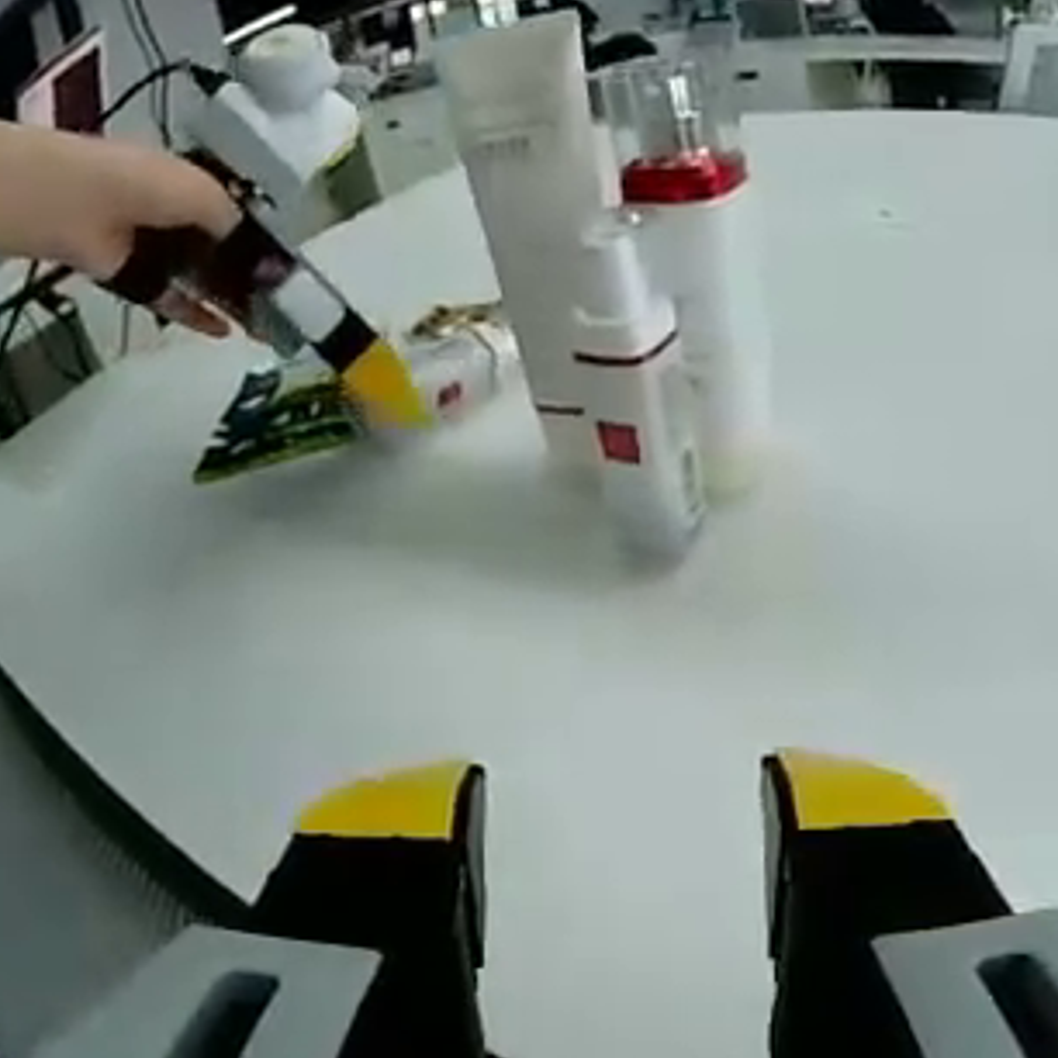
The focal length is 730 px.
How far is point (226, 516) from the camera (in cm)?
34.5
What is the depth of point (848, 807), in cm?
8.4
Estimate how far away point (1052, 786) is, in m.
0.158
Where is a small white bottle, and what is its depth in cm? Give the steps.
Location: (620, 330)
Edge pixels: (585, 398), (683, 382)
Size in pixels = sqrt((683 - 585)^2 + (398 - 382)^2) = 99 px
Actual size ≈ 3.2 cm
Depth = focal length * actual size / size in pixels = 730 * 3.2 / 99 = 23.6 cm
